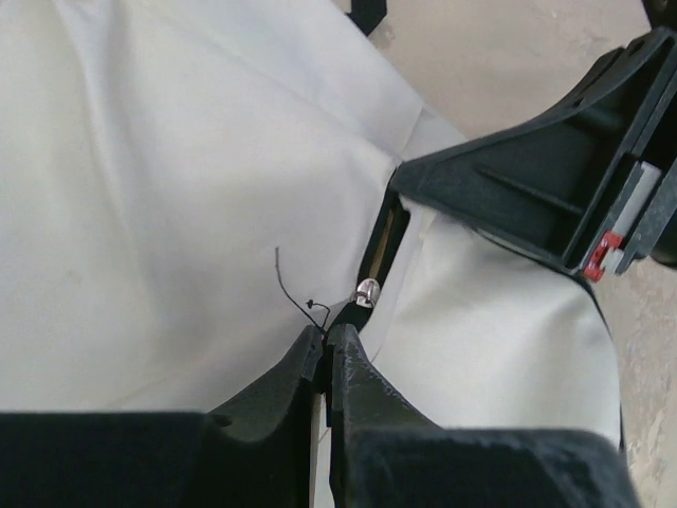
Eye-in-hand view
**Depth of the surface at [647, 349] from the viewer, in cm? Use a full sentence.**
The distance from the camera to the surface at [647, 349] is 49.1 cm.

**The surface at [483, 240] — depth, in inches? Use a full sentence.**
The surface at [483, 240] appears at a camera distance of 10.9 in.

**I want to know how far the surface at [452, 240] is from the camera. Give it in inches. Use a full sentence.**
The camera sees the surface at [452, 240] at a depth of 10.6 in.

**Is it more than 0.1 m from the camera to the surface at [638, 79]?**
yes

